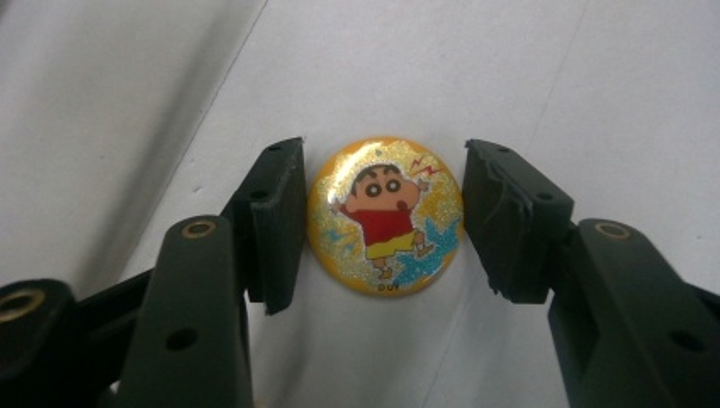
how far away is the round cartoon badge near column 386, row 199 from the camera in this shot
9 cm
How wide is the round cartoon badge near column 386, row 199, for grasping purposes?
4 cm
